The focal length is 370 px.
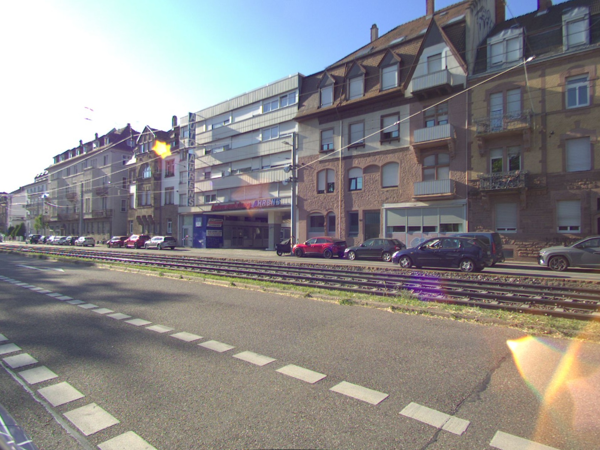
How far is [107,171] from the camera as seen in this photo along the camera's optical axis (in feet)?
199

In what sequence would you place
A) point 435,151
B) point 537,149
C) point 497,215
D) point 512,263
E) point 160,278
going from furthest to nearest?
point 435,151 → point 497,215 → point 537,149 → point 512,263 → point 160,278

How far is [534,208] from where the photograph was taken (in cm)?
2222

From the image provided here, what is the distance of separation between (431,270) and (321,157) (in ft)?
59.2

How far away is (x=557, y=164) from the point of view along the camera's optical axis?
21.5 metres

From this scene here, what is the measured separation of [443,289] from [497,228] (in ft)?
48.2

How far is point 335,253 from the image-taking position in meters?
25.8

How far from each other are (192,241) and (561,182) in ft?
119

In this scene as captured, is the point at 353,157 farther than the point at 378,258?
Yes

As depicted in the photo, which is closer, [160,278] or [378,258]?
[160,278]

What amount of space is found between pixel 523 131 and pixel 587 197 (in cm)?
478

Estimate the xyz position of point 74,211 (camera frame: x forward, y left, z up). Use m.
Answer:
(70.78, 43.40, 2.56)

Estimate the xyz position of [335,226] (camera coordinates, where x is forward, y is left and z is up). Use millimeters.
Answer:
(31214, -2952, -144)

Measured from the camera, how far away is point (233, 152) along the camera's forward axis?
39796 millimetres

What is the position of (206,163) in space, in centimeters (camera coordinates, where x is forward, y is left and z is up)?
(4288, 1082, 690)

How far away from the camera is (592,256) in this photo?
1670 cm

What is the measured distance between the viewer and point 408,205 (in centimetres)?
2721

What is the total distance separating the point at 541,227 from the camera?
22.0 meters

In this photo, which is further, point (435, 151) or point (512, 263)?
point (435, 151)

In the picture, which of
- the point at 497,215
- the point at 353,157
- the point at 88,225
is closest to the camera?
the point at 497,215

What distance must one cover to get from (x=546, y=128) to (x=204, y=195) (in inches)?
1313

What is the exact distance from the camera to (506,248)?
14.6 metres

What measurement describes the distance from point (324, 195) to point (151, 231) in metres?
29.0
